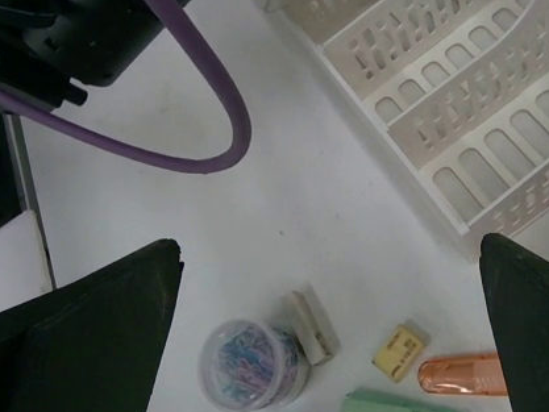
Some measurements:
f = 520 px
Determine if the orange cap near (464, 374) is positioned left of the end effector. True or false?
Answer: false
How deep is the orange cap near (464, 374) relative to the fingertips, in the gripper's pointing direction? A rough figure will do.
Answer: Approx. 0.04 metres.
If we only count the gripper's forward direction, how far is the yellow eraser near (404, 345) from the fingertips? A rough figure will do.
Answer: 0.06 metres.
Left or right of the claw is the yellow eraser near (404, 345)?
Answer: Right for the yellow eraser near (404, 345).
